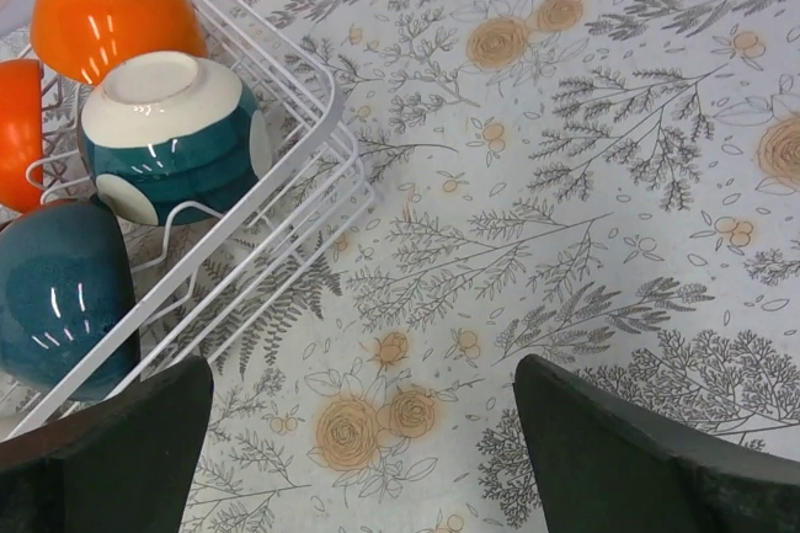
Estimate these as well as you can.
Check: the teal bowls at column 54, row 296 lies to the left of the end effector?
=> Yep
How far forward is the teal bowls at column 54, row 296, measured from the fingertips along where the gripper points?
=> 0.092 metres
